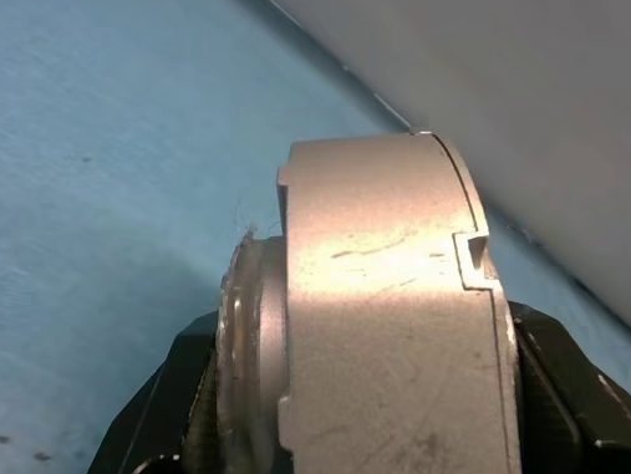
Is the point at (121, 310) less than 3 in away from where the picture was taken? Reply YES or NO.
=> NO
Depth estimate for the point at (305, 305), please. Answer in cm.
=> Approx. 6.8 cm
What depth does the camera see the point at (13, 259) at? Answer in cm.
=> Approx. 11.0 cm
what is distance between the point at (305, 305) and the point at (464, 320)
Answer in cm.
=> Approx. 2.2 cm
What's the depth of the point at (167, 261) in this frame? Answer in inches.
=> Approx. 5.6 in
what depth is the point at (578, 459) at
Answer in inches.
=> Approx. 2.4 in
